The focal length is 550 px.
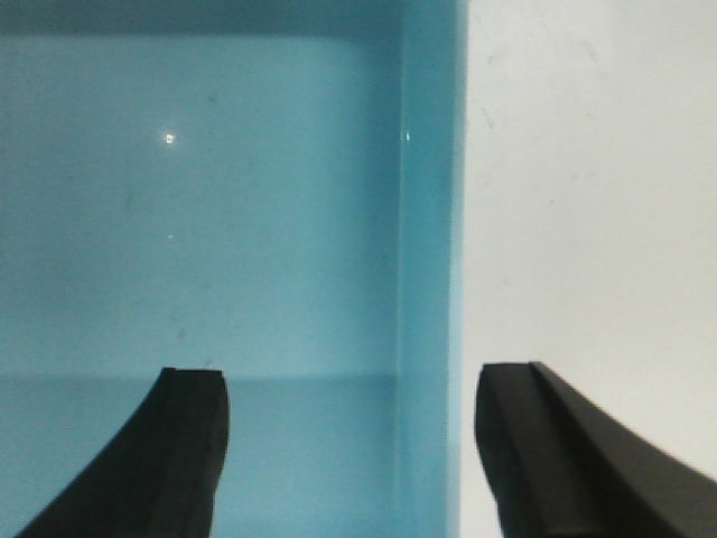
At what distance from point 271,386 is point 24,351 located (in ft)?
0.381

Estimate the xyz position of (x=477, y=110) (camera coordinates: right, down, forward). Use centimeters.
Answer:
(6.0, -7.1, 27.9)

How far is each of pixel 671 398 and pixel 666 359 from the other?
0.019 meters

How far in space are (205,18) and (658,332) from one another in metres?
0.270

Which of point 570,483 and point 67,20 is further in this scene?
point 67,20

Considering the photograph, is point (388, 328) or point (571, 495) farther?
point (388, 328)

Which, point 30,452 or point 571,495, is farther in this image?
point 30,452

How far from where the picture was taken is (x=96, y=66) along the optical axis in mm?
272

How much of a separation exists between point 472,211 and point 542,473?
200mm

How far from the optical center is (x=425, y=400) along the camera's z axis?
0.261m

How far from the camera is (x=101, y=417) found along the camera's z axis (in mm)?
261

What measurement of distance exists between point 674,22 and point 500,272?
160 mm

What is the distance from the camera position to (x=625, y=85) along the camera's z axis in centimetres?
28.3

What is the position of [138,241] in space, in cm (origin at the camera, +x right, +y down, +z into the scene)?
(-10.5, -0.4, 26.7)

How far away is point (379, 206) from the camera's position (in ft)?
0.885

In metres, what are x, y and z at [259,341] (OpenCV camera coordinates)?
(-0.047, 0.043, 0.265)

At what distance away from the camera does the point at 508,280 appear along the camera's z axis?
27.2cm

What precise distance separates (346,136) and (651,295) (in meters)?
0.169

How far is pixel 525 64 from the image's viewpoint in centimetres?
28.3

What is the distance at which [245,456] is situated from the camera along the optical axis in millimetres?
264

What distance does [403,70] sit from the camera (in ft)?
0.899
